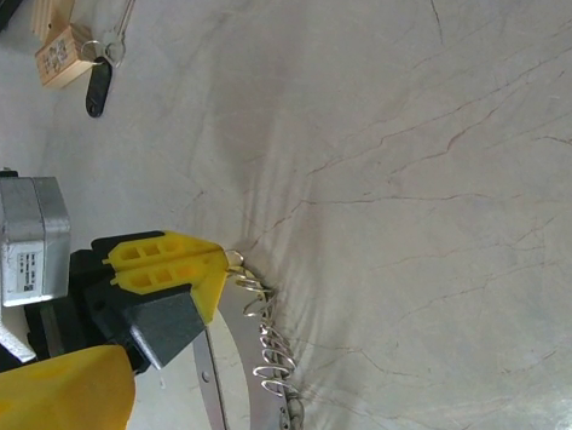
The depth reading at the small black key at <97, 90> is 35.9cm.
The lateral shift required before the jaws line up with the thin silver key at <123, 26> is 16.6cm left.
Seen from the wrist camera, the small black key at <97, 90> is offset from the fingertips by 19.8cm left.
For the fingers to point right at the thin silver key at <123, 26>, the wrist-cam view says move up.
